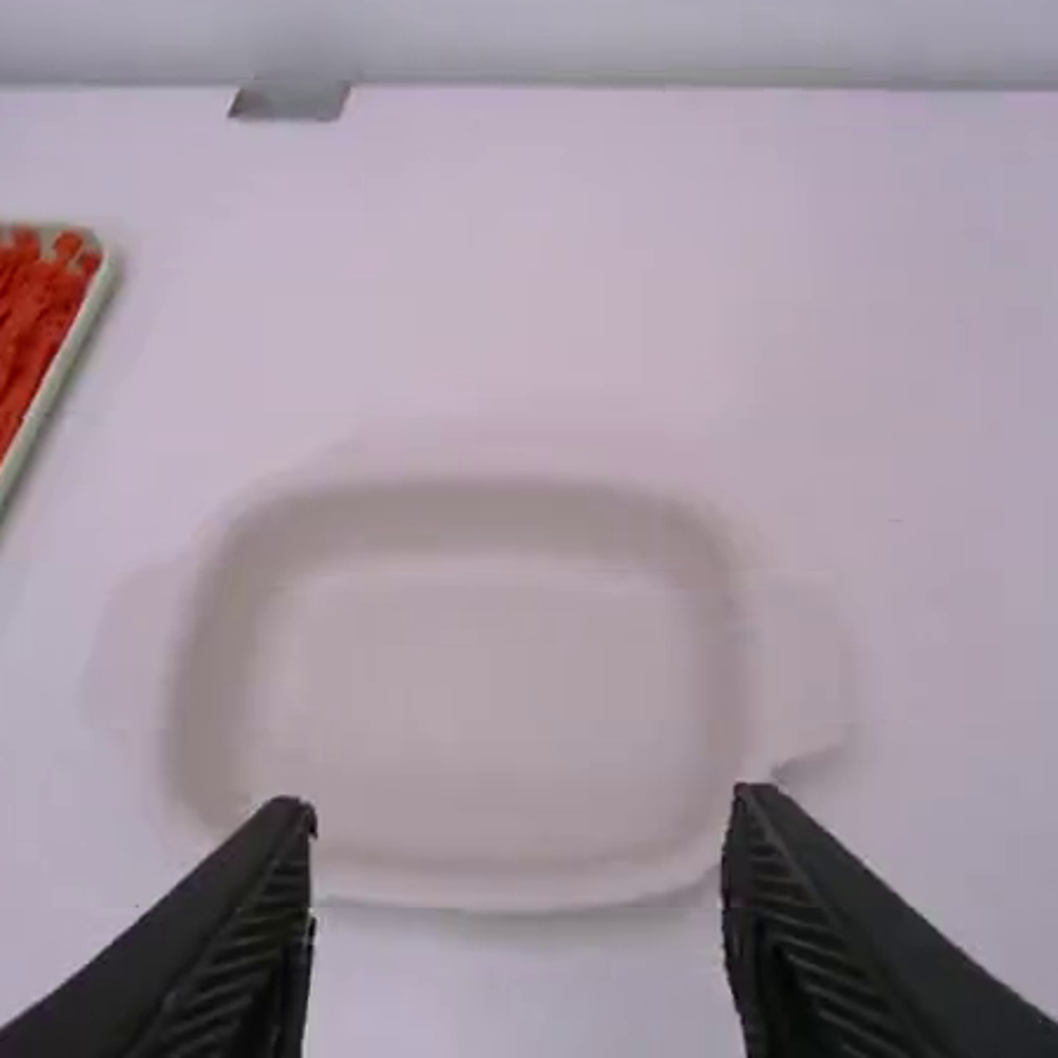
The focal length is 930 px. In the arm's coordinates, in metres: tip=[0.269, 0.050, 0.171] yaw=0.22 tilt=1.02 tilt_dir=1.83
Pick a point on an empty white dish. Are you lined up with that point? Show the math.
Empty white dish: at (480, 682)
Spot straight below the gripper: (585, 997)
Offset right in the picture ≈ -0.032 m
Offset up in the picture ≈ 0.098 m
Picture right, in the arm's axes = (cos(yaw), sin(yaw)) = (cos(0.22), sin(0.22)) = (0.976, 0.218)
Picture up, in the arm's axes = (-sin(yaw), cos(yaw)) = (-0.218, 0.976)
Move = offset right * picture right + offset up * picture up = -0.032 * (0.976, 0.218) + 0.098 * (-0.218, 0.976) = (-0.053, 0.089) m
Goal = tip + move = (0.269, 0.050) + (-0.053, 0.089) = (0.216, 0.139) m
Length of the move = sqrt((-0.053)^2 + 0.089^2) = 0.104 m
Lined up (within 0.02 m)? 0.104 >= 0.02, so no
